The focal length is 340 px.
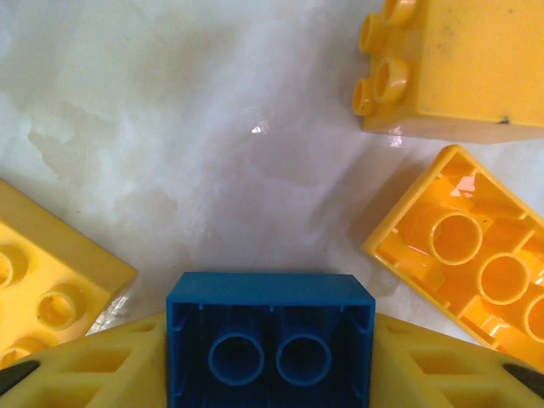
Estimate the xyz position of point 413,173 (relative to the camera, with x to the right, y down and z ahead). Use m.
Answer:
(0.042, -0.010, 0.096)

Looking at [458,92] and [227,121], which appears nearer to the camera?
[458,92]

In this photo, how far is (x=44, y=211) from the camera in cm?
9.3

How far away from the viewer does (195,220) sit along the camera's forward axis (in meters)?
0.10

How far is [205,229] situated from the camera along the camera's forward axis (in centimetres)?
9.6

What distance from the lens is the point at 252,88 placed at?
0.303 feet

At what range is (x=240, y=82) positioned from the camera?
0.09m

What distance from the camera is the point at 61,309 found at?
0.08 meters

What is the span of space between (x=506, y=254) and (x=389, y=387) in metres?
0.04

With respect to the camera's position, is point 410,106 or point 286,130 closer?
point 410,106

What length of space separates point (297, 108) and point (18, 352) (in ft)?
0.30

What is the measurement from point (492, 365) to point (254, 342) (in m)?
0.05

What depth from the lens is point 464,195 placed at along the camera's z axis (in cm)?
8.6

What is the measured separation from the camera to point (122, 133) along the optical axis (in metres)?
0.09

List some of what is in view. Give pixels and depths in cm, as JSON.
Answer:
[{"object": "blue lego", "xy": [269, 297], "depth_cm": 7.9}]

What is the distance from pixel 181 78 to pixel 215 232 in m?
0.04

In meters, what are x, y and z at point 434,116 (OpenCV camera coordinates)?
(0.032, -0.017, 0.064)
